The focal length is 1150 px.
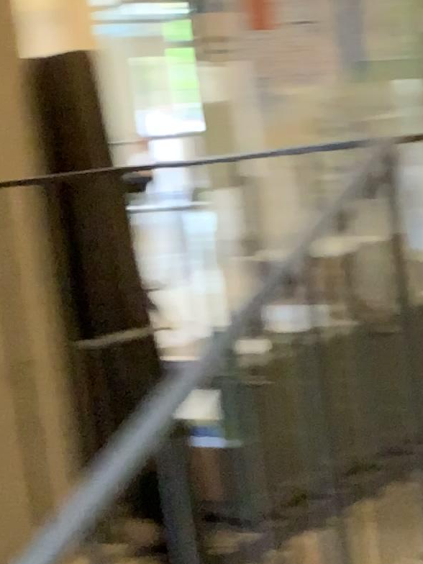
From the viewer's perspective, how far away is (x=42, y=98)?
7.93 ft

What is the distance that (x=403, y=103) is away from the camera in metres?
3.68

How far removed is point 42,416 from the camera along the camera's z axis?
222cm

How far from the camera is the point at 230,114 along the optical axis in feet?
9.82

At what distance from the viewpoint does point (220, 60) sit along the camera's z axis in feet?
9.77

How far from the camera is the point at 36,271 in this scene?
87.1 inches

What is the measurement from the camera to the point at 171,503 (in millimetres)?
1517

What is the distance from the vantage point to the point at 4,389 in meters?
2.15
